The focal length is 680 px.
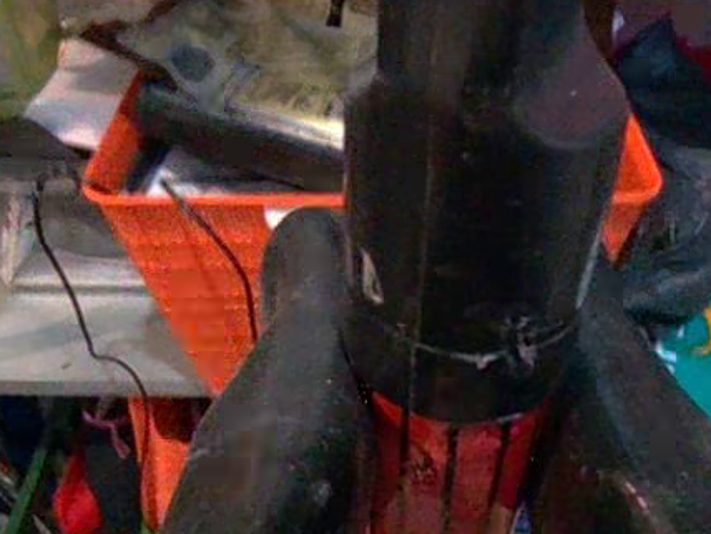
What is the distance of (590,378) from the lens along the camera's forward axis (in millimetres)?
65

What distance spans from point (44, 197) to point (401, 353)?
0.51 metres

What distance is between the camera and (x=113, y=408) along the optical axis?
0.72m

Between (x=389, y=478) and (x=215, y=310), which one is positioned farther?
(x=215, y=310)

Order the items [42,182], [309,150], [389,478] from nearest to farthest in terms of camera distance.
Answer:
[389,478] < [309,150] < [42,182]

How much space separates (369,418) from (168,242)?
315 millimetres

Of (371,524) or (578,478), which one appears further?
(371,524)

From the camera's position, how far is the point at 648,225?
406 millimetres

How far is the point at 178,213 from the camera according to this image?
1.144ft

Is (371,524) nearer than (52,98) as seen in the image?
Yes

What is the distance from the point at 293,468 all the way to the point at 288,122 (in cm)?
34.9

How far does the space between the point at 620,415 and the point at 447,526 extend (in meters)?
0.03

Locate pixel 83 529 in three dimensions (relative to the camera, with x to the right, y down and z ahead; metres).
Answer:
(-0.275, 0.266, 0.709)

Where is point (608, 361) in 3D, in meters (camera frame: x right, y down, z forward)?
(0.025, 0.009, 0.065)

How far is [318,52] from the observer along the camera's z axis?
1.445 feet

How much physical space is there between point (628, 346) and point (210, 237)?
1.023 feet

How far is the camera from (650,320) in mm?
473

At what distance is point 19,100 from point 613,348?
53.2cm

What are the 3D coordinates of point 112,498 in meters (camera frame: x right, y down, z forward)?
(-0.252, 0.240, 0.723)

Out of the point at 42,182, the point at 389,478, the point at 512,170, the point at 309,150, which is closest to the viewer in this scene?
the point at 512,170

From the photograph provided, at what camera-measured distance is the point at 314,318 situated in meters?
0.07

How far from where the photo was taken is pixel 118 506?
2.364 ft

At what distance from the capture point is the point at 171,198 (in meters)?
0.35
